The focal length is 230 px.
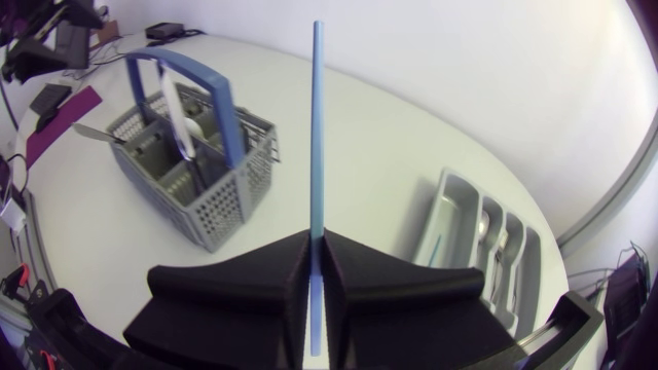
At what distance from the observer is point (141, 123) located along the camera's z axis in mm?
286

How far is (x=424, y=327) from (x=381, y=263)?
23 millimetres

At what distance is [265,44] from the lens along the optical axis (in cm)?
75.6

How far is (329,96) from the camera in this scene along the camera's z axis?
57.0 cm

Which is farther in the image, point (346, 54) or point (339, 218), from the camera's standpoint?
point (346, 54)

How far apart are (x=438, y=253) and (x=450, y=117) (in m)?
0.452

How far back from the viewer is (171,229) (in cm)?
28.1

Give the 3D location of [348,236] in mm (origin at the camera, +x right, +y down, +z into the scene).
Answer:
(41, 91, 326)

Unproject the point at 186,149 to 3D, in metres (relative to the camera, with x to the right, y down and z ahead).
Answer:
(-0.145, -0.026, 0.224)

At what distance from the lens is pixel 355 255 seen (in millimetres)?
65

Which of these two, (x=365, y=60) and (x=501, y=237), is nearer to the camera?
(x=501, y=237)

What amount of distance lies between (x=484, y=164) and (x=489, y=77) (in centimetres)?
24.0

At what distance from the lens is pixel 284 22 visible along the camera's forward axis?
66.5 cm

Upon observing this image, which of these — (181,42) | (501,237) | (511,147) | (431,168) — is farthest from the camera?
(181,42)

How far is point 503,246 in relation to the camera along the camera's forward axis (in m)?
0.331

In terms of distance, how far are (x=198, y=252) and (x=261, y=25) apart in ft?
2.555

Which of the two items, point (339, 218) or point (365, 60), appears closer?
point (339, 218)

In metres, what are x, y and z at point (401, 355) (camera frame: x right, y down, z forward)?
(0.014, 0.032, 0.030)

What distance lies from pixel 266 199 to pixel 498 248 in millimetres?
402

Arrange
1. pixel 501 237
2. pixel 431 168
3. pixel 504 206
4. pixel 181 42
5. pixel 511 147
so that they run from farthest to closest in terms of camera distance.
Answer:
pixel 181 42
pixel 511 147
pixel 431 168
pixel 504 206
pixel 501 237

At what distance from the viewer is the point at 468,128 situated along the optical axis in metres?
0.590

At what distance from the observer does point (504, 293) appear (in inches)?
10.38

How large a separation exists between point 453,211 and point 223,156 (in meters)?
0.395
